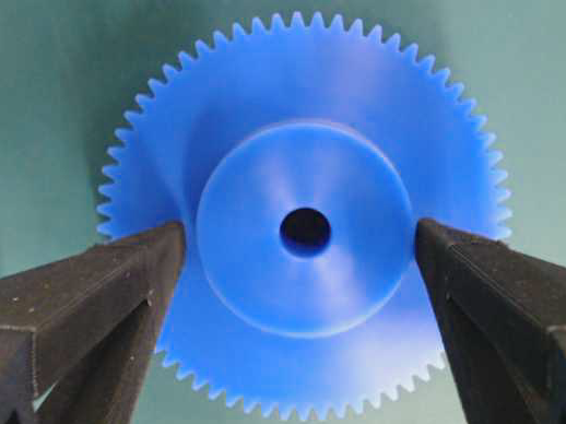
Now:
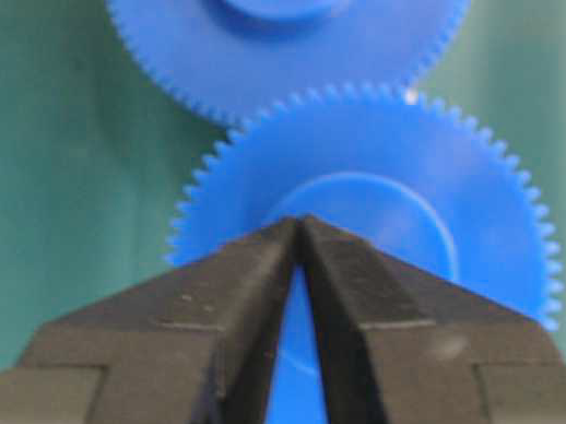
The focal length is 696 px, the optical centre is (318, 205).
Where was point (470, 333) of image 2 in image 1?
on the gripper
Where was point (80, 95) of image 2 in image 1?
out of view
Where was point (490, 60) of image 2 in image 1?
out of view
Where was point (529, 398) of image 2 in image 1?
on the gripper
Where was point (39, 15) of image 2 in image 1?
out of view
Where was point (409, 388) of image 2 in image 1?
on the gripper
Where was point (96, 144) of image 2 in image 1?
out of view
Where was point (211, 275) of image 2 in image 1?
on the gripper
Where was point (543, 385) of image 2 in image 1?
on the gripper
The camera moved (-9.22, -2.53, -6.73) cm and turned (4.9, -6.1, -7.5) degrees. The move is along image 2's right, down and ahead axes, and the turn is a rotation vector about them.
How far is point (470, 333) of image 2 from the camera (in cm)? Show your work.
Match in image 1: it moves with the camera, so can't triangulate
Depth by eye ~ 9.1 cm
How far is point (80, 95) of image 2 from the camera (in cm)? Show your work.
Match in image 1: out of view, so can't triangulate
Depth by eye ~ 24.6 cm
